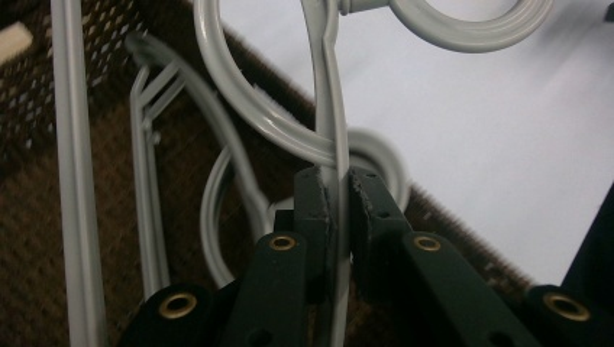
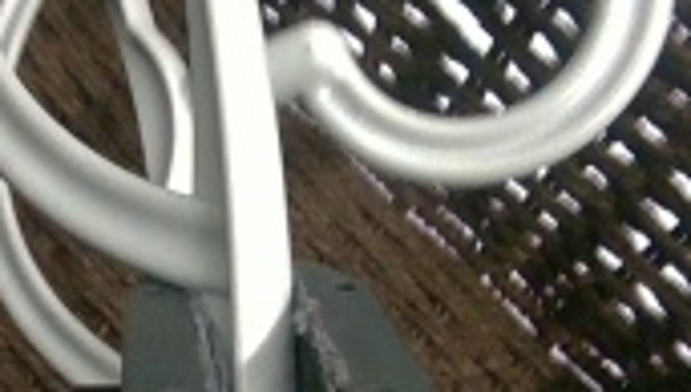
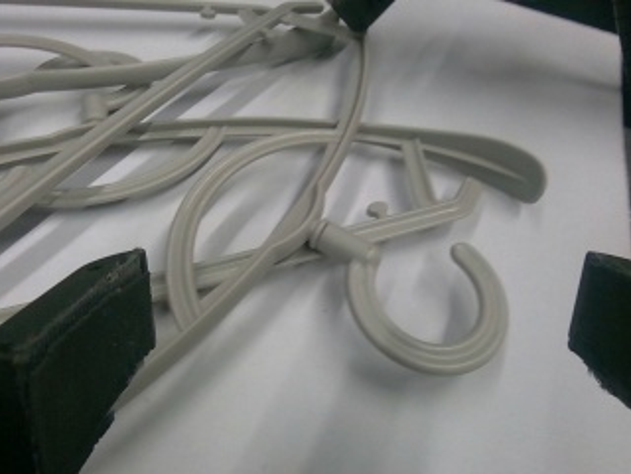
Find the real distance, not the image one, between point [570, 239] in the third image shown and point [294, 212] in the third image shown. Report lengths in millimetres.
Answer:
146
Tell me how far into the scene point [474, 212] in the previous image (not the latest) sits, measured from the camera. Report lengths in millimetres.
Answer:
245
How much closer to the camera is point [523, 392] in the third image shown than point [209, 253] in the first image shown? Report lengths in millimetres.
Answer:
95
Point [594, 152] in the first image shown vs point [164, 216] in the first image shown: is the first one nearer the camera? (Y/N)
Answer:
N.
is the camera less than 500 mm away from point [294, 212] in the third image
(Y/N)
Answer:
Y.
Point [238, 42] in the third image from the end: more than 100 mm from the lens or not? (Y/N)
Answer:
Y.
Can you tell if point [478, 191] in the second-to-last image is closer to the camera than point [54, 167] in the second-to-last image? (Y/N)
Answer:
N.
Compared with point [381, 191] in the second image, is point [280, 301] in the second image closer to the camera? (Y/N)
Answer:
Y.
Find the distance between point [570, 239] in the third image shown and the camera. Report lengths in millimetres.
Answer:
221
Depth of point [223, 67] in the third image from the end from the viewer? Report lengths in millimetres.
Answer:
99
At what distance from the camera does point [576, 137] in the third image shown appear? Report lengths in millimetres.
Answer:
282
